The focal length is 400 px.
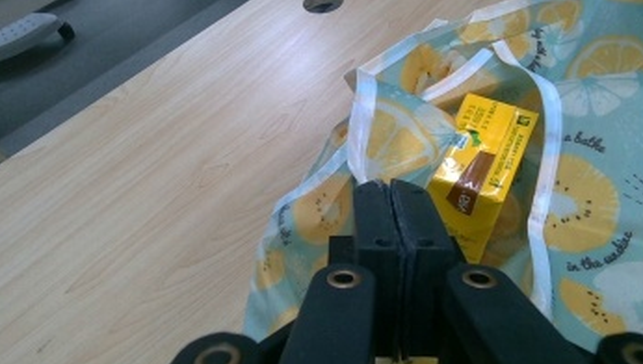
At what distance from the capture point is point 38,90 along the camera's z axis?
1.506 meters

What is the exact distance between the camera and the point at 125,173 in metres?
0.374

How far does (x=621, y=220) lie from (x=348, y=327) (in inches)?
6.09

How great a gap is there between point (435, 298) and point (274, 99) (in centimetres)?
34.5

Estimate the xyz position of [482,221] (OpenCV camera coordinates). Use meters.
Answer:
(0.081, 0.020, 0.197)

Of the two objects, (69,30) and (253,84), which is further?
(69,30)

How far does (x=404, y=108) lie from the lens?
17.9 centimetres

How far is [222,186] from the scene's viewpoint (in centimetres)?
34.8

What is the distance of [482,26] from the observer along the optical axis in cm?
22.1

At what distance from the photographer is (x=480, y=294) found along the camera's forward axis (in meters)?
0.067

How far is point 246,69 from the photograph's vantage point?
435mm

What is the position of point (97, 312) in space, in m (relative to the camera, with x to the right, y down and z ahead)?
(-0.162, 0.095, 0.298)

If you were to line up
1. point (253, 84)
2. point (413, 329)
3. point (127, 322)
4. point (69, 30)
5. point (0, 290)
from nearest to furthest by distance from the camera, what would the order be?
1. point (413, 329)
2. point (127, 322)
3. point (0, 290)
4. point (253, 84)
5. point (69, 30)

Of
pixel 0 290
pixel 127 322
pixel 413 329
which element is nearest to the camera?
pixel 413 329

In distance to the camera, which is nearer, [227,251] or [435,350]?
[435,350]

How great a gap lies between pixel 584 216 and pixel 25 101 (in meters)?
1.778

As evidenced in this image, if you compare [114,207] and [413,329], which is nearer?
[413,329]

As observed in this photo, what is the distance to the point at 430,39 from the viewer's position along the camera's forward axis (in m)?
0.212

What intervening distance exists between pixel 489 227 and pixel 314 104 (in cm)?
23.1

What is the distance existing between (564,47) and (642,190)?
0.092m

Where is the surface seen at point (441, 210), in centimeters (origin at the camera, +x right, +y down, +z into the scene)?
(6.3, 1.5, 20.7)

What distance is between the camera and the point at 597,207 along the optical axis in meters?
0.163

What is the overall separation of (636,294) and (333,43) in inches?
14.40
